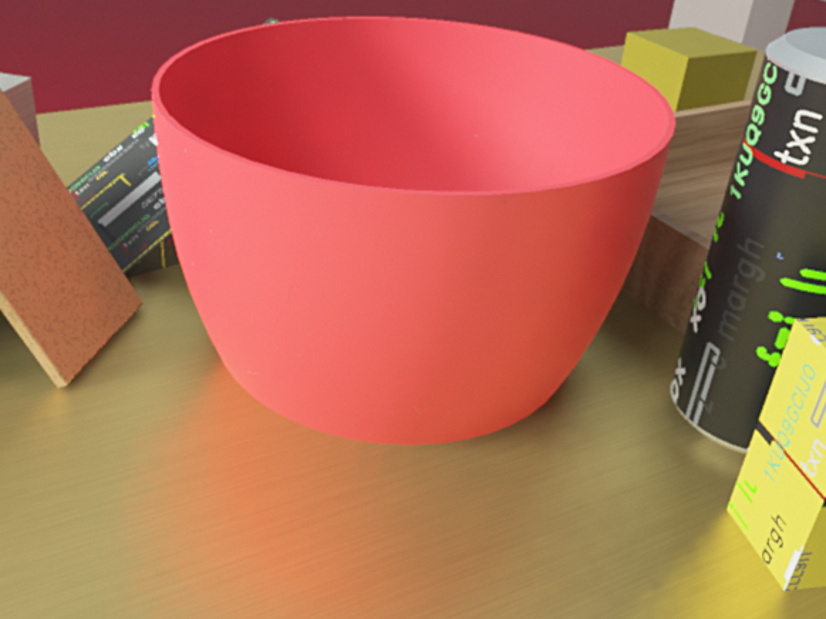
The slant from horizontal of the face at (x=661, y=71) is 90°.
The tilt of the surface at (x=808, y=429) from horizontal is 90°.
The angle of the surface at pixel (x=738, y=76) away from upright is 0°.
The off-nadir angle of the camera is 57°.
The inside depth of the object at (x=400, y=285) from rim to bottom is 10cm.
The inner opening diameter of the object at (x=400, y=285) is 17cm.
